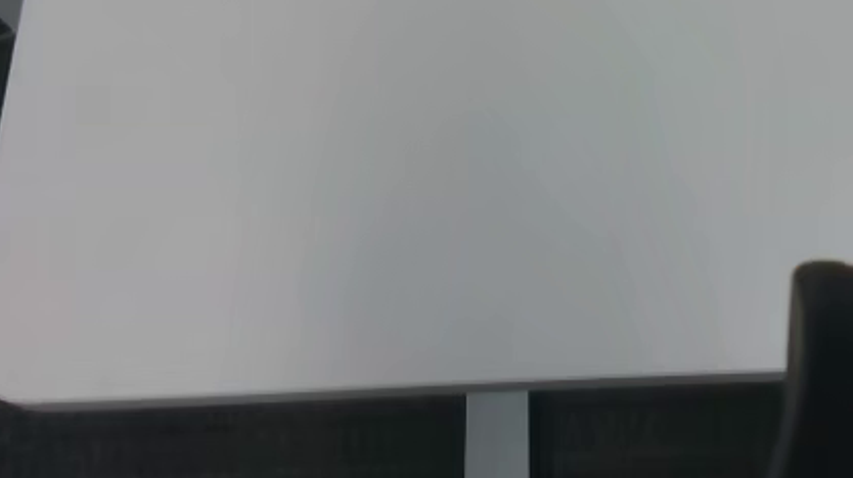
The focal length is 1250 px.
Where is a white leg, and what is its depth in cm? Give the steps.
Location: (498, 456)
Edges: (465, 467), (528, 467)
Size in pixels = 528 - 465 = 63 px
Physical size ~ 6.5 cm
Distance from the camera = focal length * physical size / size in pixels = 1250 * 6.5 / 63 = 129.0 cm
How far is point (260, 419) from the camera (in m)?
1.339
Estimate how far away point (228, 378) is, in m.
0.476
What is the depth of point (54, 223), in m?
0.505
